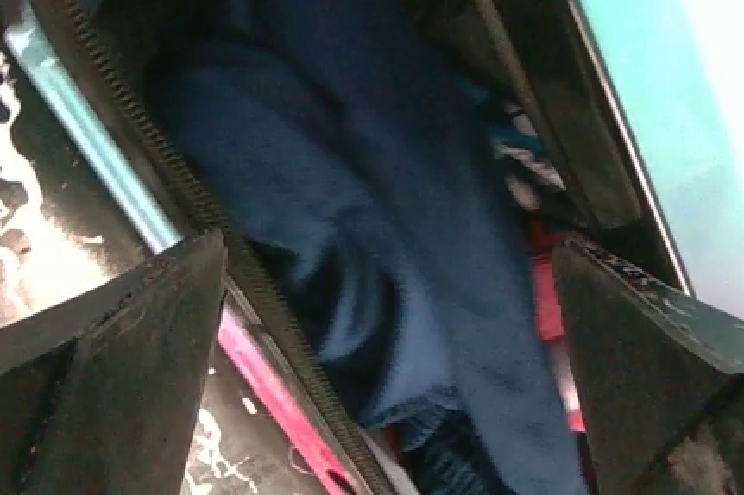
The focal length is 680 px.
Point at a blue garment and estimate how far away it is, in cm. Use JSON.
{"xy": [296, 85], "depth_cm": 17.8}
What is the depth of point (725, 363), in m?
0.08
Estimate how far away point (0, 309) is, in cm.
23.0
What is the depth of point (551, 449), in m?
0.21
